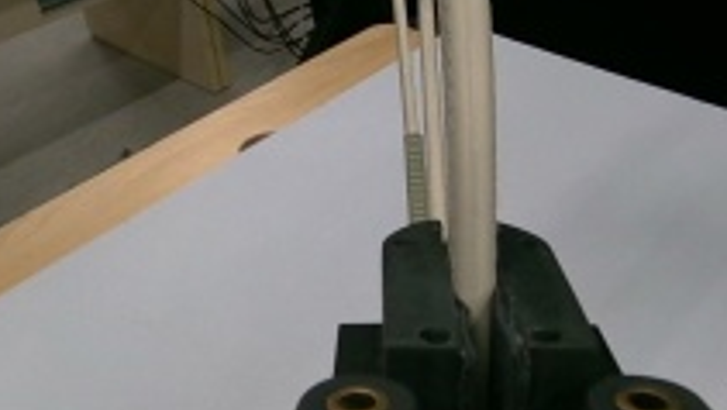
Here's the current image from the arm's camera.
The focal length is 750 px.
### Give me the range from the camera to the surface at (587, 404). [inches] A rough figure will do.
3 in

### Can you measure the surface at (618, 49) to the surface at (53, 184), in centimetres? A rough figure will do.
117 cm

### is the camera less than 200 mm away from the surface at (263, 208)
No

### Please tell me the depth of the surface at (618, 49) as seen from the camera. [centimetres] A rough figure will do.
114 cm

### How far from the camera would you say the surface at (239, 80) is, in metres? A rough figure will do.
1.91 m

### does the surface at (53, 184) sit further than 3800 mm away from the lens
No

